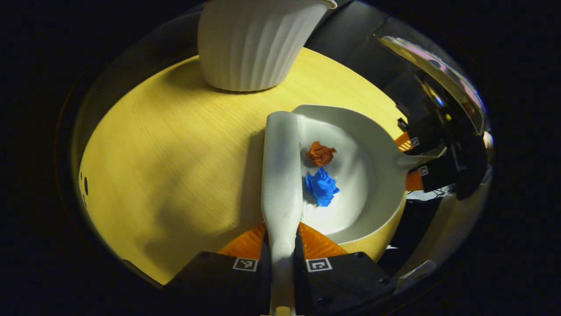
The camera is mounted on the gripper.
the surface at <303, 264> depth from viewpoint: 63 mm
estimated depth of the surface at <378, 98>: 274 mm
viewer distance to the surface at <216, 78>: 145 mm
the surface at <259, 133>-the surface at <325, 67> closer to camera: the surface at <259, 133>
